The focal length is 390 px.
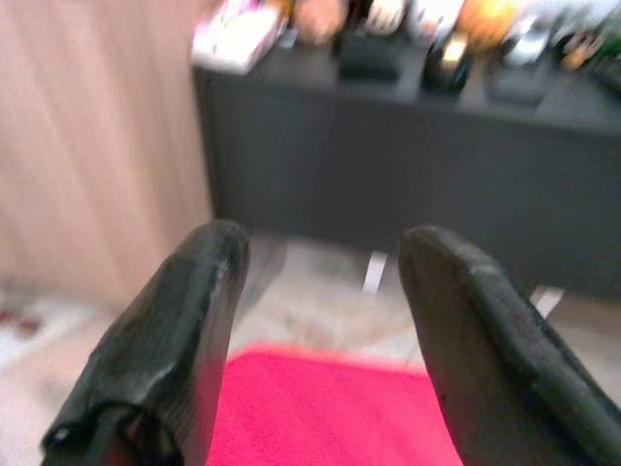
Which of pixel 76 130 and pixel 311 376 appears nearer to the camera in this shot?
pixel 311 376

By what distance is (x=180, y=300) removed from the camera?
2.42 inches

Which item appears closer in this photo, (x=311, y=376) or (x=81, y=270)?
(x=311, y=376)

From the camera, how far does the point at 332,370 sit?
386 millimetres

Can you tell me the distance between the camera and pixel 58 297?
3.101 ft

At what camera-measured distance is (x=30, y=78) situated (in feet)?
1.67

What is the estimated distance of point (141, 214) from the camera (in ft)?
2.08

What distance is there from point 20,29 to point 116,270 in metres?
0.44

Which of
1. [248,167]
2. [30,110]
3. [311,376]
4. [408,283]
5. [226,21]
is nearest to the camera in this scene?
[408,283]

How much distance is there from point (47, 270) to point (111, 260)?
19.3 cm

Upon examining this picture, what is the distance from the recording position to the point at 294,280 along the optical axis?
105.0 cm

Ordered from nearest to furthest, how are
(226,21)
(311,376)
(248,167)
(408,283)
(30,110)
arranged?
(408,283) → (311,376) → (30,110) → (226,21) → (248,167)

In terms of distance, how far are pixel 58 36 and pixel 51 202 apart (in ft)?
1.03

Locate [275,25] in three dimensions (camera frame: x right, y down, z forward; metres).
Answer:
(-0.059, -0.375, 0.716)

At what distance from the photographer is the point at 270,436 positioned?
1.101 feet

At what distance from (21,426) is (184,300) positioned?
3.064 ft

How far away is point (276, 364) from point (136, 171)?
36.3 cm

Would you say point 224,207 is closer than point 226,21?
No

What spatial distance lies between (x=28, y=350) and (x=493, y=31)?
118.9 cm

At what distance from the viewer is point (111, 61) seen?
469mm

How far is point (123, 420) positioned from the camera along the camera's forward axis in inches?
2.04

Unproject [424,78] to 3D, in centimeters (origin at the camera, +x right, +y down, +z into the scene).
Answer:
(19.5, -24.9, 64.1)

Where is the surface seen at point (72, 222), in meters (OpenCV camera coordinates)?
(-0.421, -0.010, 0.694)
